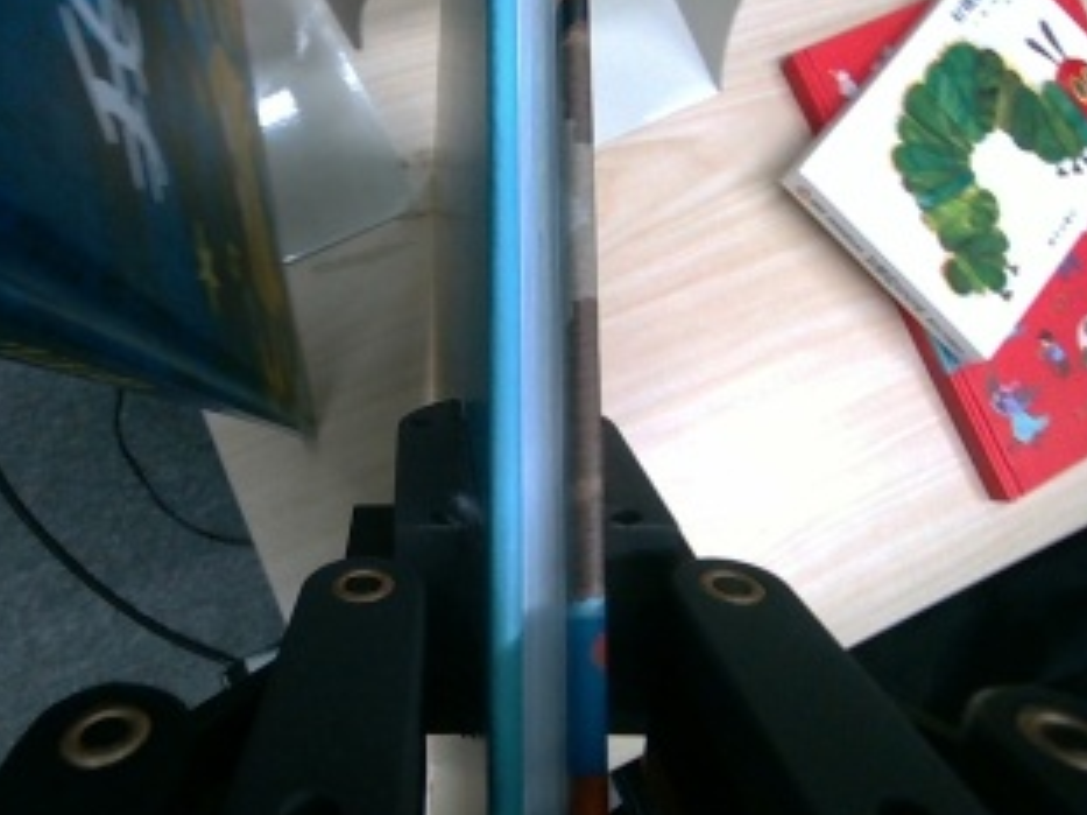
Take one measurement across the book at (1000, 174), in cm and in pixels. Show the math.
Real size: about 12.9 cm
Endpoints: (878, 70), (1075, 238)
Size in pixels = sqrt((1075 - 878)^2 + (238 - 70)^2) = 259 px
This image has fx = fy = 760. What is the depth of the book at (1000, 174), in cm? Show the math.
Depth = focal length * real size / size in pixels = 760 * 12.9 / 259 = 37.9 cm
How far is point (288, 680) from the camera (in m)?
0.06
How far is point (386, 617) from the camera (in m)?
0.07
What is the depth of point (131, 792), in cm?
5.2
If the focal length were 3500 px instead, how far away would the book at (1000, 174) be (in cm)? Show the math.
Depth = focal length * real size / size in pixels = 3500 * 12.9 / 259 = 174.3 cm
